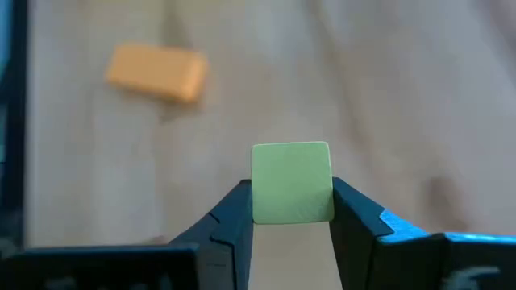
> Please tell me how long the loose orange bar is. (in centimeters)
6.7
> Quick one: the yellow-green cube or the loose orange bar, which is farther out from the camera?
loose orange bar
